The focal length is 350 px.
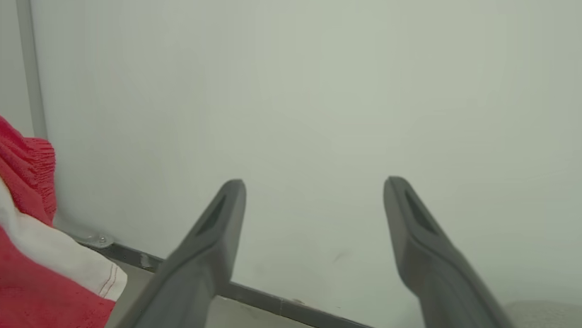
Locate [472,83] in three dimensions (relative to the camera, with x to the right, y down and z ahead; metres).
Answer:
(0.278, -0.122, 0.549)

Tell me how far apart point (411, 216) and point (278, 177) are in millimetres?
628

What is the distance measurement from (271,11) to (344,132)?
0.787 ft

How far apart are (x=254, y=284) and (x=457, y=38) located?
64.9 centimetres

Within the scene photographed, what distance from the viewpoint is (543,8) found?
19.35 inches

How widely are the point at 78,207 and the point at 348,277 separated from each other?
73.7 cm

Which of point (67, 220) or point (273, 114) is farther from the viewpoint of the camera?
point (67, 220)

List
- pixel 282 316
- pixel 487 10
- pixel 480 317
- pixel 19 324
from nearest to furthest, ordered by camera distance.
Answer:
pixel 480 317 < pixel 19 324 < pixel 487 10 < pixel 282 316

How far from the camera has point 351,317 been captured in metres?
0.760

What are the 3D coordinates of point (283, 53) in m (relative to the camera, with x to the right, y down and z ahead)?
(-0.012, -0.192, 0.641)

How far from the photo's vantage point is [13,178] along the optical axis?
246mm

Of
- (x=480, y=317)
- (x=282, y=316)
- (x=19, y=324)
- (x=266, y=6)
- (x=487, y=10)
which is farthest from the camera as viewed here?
(x=282, y=316)

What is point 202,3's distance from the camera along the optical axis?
0.671m

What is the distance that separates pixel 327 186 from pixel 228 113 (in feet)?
0.801

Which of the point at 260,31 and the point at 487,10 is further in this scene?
the point at 260,31

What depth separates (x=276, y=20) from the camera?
629 millimetres

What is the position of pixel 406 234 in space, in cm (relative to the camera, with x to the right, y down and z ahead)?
(3.0, 1.8, 8.8)

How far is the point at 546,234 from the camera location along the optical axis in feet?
1.872

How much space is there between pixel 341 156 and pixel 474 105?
0.757 ft

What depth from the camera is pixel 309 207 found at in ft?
2.339

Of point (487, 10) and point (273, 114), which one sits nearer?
point (487, 10)

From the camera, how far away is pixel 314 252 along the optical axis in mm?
741

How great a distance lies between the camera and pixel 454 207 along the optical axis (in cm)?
61.2
